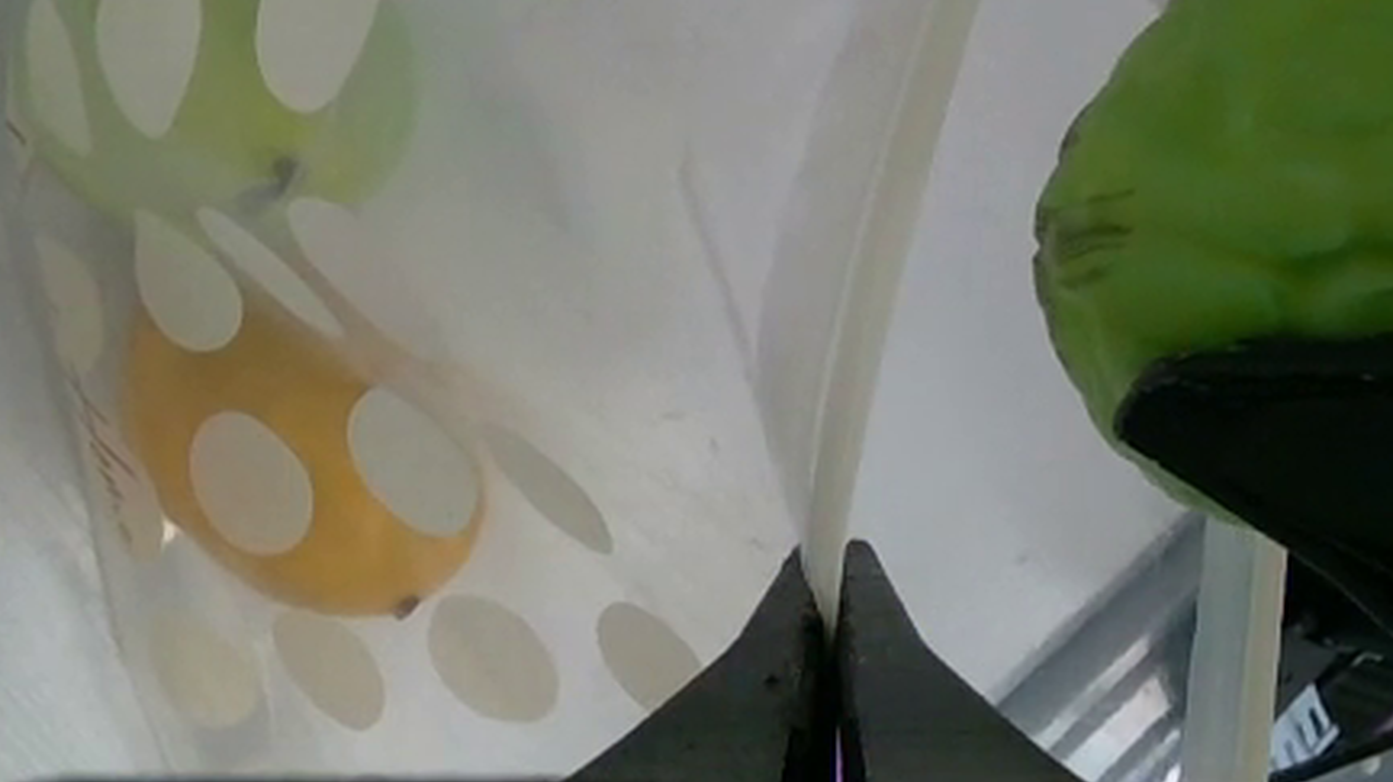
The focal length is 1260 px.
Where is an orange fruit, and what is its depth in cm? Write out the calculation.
Location: (284, 458)
Edges: (131, 349), (449, 580)
Apparent size = √((449 - 131)² + (580 - 349)²) = 393 px
True size ≈ 9.3 cm
Distance from the camera = focal length · true size / apparent size = 1260 · 9.3 / 393 = 29.8 cm
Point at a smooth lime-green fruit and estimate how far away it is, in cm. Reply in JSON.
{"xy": [201, 75], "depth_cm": 27.9}
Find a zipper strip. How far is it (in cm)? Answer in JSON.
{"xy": [934, 117], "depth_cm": 40.9}
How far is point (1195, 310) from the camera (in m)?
0.13
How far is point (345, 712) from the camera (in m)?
0.32
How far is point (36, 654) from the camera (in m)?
0.29
